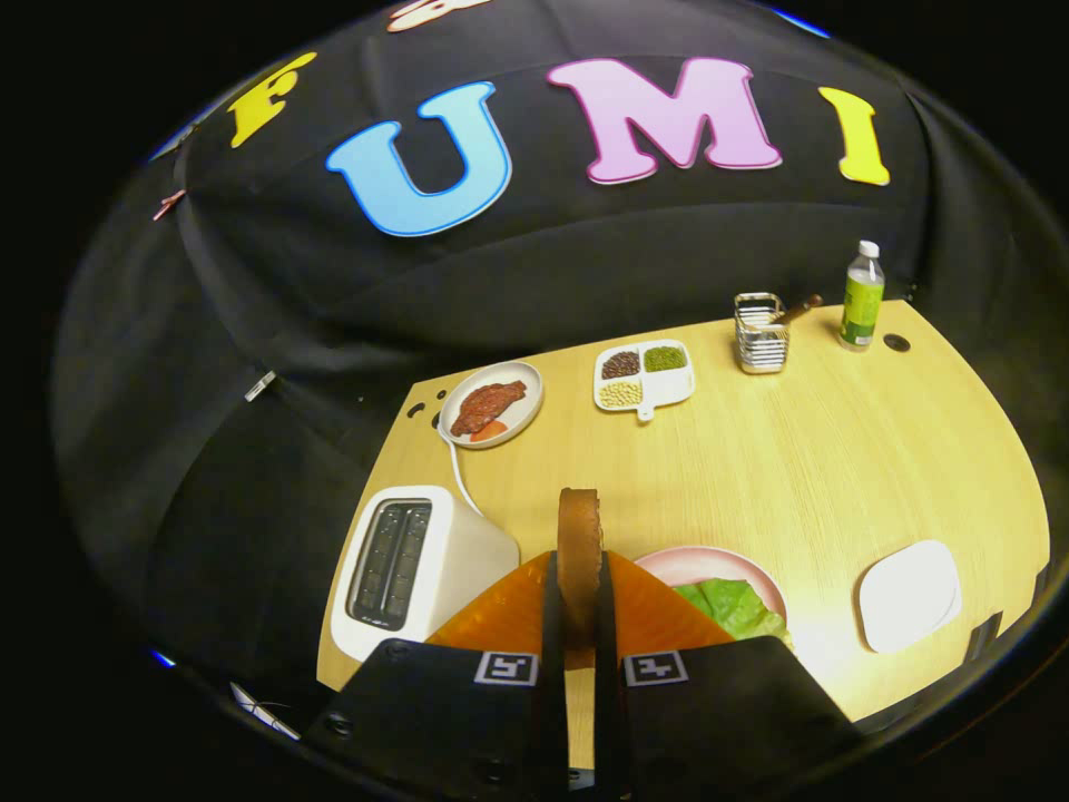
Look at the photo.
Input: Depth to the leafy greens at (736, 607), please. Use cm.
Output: Around 27.2cm.
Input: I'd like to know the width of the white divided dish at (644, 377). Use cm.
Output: Around 16.3cm.
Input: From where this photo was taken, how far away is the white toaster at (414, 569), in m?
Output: Around 0.247m.
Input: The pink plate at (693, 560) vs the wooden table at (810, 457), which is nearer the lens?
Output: The pink plate.
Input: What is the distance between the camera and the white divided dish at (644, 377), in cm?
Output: Around 56.7cm.
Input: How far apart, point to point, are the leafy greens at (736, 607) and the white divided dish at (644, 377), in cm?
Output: Around 40.5cm.
